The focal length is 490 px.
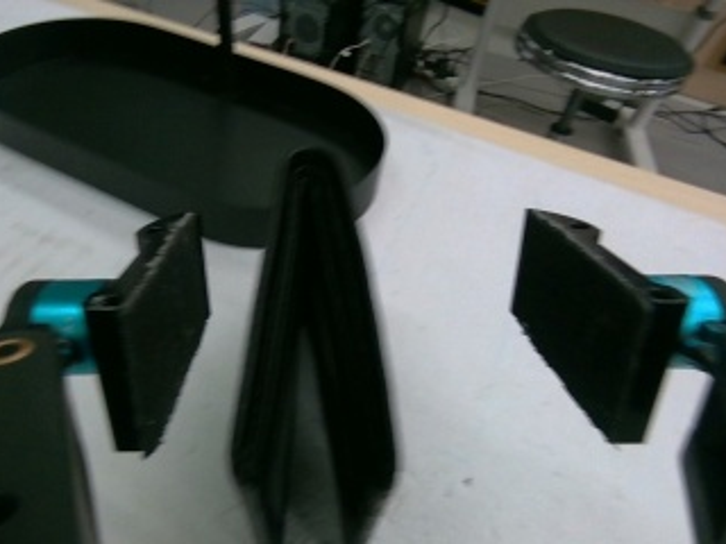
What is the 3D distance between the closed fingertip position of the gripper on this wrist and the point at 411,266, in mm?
164

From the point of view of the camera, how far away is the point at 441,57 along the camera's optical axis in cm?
191.8

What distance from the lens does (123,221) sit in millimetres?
264

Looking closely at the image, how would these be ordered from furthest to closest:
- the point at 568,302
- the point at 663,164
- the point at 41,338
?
the point at 663,164 → the point at 568,302 → the point at 41,338

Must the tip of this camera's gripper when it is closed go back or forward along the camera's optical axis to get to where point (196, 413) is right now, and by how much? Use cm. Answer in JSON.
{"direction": "forward", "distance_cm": 8.3}

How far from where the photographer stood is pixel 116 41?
37.7 centimetres

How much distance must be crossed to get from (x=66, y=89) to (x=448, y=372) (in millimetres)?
338

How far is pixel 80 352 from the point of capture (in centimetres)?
7.7

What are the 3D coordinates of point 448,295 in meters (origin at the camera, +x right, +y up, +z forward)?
(0.044, -0.012, 0.264)

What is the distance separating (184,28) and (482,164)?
0.34m

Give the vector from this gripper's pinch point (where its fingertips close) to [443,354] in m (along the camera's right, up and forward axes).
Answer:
(0.038, -0.033, 0.124)

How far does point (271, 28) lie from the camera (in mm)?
1635

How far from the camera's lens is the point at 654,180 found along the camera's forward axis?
0.40 meters

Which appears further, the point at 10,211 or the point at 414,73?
the point at 414,73

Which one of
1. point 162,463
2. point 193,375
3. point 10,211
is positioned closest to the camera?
point 162,463

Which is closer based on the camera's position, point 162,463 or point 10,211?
point 162,463

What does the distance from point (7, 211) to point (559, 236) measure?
0.28 m

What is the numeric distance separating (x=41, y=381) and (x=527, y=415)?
0.20 meters

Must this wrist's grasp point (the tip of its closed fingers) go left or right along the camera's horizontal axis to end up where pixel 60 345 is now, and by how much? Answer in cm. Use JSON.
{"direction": "left", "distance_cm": 4.4}

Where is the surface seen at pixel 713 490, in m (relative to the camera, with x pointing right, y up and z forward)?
(0.049, -0.031, 0.073)

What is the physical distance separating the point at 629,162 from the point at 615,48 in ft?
2.65

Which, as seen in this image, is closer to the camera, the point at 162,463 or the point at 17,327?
the point at 17,327

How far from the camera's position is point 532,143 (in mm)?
426

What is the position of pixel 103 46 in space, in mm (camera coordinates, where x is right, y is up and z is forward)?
(-208, 182, 377)

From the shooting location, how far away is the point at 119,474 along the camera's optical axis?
174 mm

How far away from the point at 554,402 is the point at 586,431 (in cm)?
1.7

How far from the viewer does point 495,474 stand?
0.656 feet
